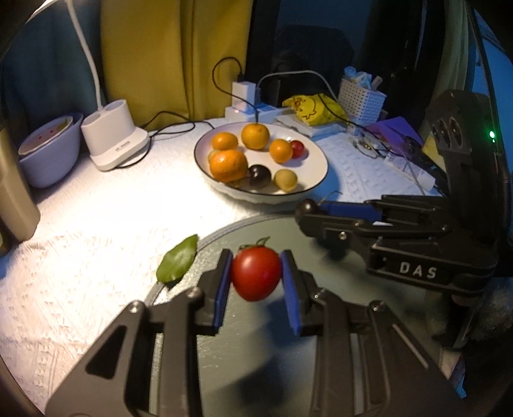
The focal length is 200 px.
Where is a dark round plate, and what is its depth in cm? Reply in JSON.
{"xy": [243, 361], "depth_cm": 10.9}
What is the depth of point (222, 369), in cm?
10.2
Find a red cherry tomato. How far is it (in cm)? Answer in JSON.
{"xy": [256, 272], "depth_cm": 10.2}
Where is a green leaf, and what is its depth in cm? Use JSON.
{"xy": [178, 262], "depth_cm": 15.8}
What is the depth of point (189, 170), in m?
0.25
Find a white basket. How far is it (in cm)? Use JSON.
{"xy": [360, 99], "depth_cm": 37.5}
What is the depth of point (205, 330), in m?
0.07
